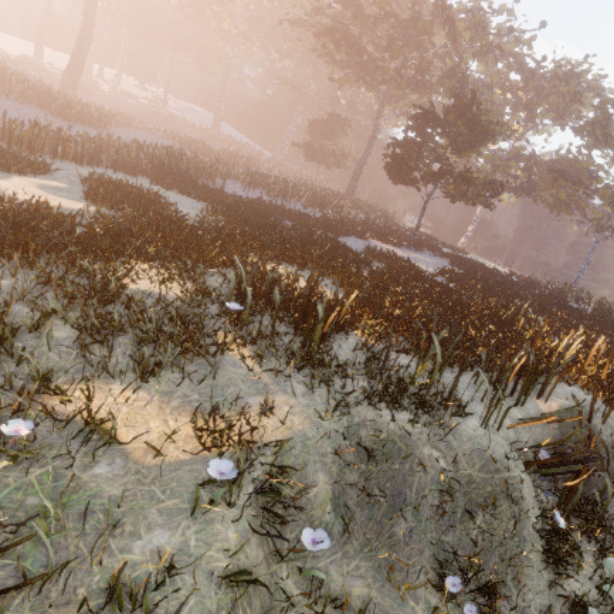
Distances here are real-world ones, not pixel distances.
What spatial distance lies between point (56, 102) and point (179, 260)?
3017 centimetres

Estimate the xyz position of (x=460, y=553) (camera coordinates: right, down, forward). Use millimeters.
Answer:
(1961, 3128, 5595)

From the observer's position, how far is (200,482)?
424 centimetres

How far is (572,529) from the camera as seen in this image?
21.5 feet

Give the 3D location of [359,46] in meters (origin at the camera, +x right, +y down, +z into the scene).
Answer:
(3.90, -18.70, 31.98)

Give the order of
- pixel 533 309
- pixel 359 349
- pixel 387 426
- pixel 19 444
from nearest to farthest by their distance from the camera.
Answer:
pixel 19 444, pixel 387 426, pixel 359 349, pixel 533 309

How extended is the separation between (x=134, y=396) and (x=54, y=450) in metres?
1.09

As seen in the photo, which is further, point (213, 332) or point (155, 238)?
point (155, 238)

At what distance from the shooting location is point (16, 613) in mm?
2943

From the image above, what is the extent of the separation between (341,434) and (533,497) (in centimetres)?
269

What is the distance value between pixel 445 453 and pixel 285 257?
8.25 metres

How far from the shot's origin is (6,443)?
416cm

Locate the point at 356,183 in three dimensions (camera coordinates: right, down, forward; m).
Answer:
(4.77, -11.37, 41.36)

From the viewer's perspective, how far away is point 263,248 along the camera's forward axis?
43.8 ft

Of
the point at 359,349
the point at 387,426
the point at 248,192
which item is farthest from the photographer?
the point at 248,192

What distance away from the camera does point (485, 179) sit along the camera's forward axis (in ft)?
77.9

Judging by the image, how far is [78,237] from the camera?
943 cm

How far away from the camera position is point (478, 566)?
5284 mm

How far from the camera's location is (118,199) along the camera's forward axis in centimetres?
1284

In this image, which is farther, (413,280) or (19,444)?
(413,280)

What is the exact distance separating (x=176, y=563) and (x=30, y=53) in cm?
8913

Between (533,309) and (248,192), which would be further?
(248,192)

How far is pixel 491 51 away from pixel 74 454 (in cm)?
3987
